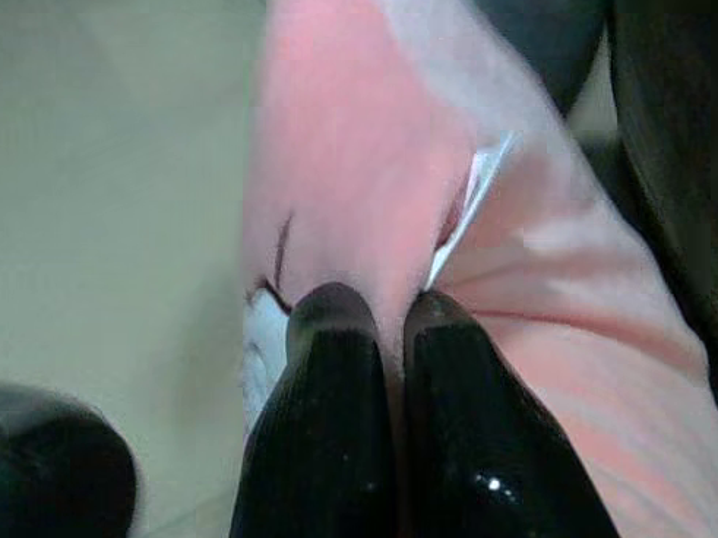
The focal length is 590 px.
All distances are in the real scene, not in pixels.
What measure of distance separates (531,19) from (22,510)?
0.300 m

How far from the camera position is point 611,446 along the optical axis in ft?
0.416

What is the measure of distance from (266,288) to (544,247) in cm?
7.1

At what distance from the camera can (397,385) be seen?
80mm

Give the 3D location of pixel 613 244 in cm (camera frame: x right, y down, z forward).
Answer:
(6.7, -0.6, 16.0)

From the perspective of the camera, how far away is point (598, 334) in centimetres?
14.7

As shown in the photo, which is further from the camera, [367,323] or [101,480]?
[101,480]

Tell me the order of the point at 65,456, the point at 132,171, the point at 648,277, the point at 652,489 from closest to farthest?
the point at 652,489, the point at 648,277, the point at 65,456, the point at 132,171

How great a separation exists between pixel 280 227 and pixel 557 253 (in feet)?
0.234

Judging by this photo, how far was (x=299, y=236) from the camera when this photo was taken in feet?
0.485

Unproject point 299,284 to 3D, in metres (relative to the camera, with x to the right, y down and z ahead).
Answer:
(-0.014, 0.004, 0.136)

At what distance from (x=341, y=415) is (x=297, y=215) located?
96mm

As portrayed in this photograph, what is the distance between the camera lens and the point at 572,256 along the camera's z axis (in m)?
0.146

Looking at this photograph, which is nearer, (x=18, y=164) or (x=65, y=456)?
(x=65, y=456)

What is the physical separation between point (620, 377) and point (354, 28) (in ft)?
0.425

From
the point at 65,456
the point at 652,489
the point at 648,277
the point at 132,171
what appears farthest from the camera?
the point at 132,171

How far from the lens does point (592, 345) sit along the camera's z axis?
0.466 ft

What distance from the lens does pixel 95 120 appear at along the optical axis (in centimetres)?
89.4

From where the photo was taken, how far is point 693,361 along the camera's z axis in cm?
16.5

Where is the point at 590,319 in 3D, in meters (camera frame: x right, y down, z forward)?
(0.055, 0.012, 0.145)

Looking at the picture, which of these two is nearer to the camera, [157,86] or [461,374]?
[461,374]

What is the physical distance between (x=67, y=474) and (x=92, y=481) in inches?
0.58

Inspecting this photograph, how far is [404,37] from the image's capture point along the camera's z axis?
0.180 meters
